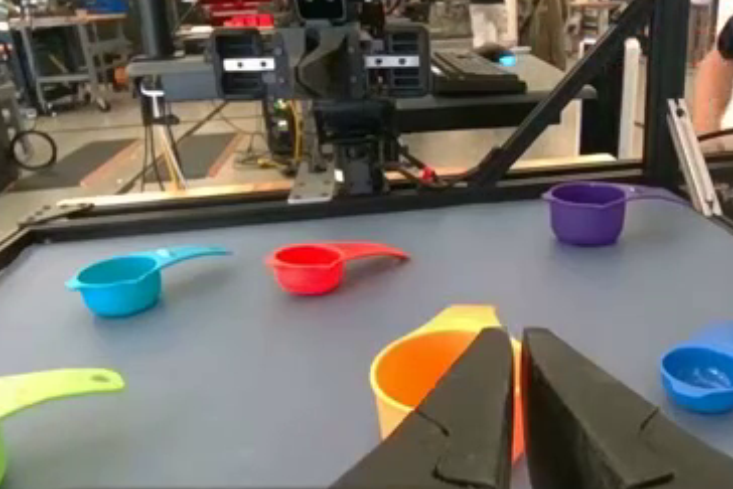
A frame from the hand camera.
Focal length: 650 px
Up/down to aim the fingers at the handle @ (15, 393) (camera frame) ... down
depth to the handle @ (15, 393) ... 34.9cm
